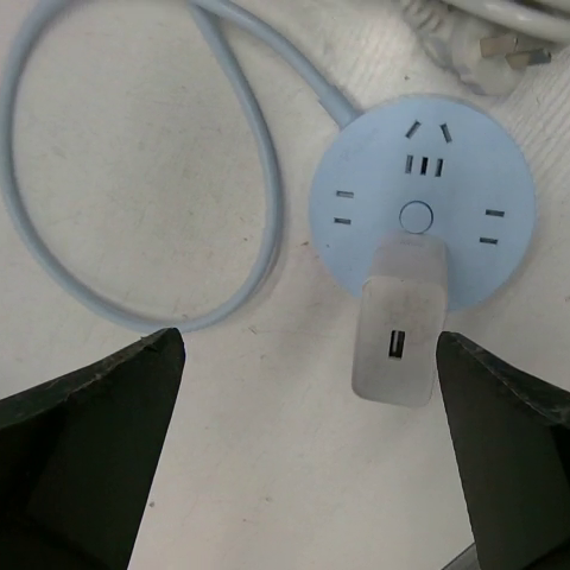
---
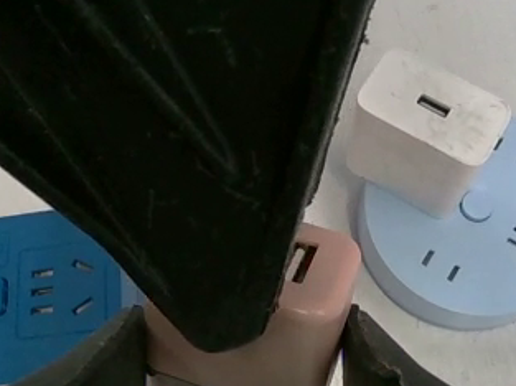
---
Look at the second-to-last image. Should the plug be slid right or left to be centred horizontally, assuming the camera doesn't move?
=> Left.
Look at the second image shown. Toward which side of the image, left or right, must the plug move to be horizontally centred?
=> Left.
